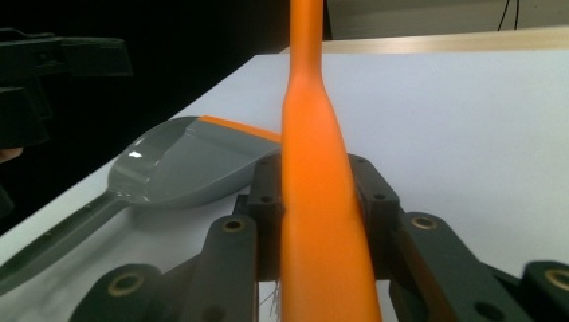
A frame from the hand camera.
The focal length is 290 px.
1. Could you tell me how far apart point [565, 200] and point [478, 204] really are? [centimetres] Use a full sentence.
The actual distance between point [565, 200] and point [478, 204] is close to 4.2 centimetres.
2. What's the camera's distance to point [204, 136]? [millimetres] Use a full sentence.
The z-distance from the camera to point [204, 136] is 346 millimetres.
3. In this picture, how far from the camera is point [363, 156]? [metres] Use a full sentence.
From the viewpoint of this photo, point [363, 156] is 0.243 metres away.
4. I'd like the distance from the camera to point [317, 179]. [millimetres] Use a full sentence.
Relative to the camera, point [317, 179] sits at a depth of 81 millimetres.
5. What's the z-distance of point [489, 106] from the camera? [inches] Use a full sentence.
Seen from the camera, point [489, 106] lies at a depth of 9.4 inches.
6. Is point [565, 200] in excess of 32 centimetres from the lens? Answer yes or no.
No
